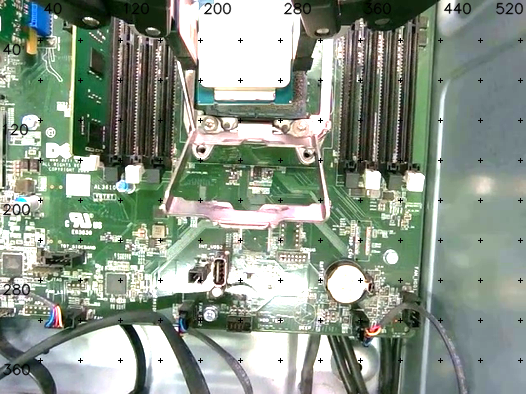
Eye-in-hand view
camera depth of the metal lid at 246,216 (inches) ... 6.8
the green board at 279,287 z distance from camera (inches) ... 6.8
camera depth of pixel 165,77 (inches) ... 6.6
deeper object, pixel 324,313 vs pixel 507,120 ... pixel 324,313
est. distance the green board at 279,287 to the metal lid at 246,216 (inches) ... 1.6
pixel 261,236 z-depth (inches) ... 6.8
